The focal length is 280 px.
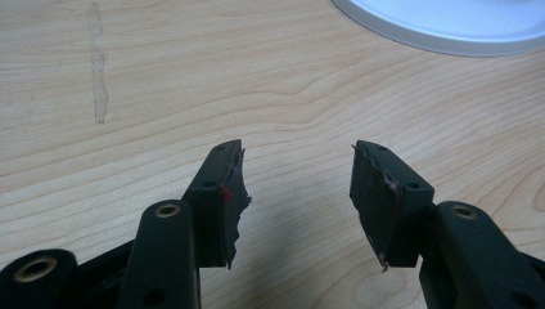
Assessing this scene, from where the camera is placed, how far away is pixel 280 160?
0.16 meters

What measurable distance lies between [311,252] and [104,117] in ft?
0.48

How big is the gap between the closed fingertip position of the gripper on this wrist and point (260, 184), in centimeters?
3.8

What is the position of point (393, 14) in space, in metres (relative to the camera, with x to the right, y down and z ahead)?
(0.095, -0.109, 0.216)

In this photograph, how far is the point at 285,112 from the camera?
0.17m

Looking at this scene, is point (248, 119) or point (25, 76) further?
point (25, 76)

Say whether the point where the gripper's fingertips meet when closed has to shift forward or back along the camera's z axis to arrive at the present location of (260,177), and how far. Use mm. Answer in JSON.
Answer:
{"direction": "forward", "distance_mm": 36}

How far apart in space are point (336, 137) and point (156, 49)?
15.1 cm

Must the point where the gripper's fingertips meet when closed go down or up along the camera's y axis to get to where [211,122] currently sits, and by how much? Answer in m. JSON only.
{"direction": "up", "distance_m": 0.027}

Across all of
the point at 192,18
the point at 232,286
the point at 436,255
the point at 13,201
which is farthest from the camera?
the point at 192,18

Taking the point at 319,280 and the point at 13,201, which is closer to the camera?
the point at 319,280

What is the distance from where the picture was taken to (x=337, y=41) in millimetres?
217

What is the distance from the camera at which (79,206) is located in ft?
0.46

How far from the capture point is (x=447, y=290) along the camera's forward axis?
0.06 m

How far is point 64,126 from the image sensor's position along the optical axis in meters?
0.17

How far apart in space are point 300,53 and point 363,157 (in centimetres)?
13.8

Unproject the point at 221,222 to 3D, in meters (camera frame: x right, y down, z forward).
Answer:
(-0.014, 0.018, 0.076)

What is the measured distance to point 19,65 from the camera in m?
0.20

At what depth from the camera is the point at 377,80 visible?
19.2cm

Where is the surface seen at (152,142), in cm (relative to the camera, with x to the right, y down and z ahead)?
(-7.0, -0.7, 16.2)

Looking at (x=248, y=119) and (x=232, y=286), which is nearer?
(x=232, y=286)

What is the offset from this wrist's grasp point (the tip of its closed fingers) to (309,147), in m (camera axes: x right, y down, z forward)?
(0.011, -0.012, 0.047)

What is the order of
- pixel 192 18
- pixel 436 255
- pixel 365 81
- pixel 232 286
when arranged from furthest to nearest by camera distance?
pixel 192 18
pixel 365 81
pixel 232 286
pixel 436 255

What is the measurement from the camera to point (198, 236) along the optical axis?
0.254 feet

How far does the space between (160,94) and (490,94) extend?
22.0cm

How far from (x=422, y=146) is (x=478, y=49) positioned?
106mm

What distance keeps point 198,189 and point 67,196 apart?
0.366 feet
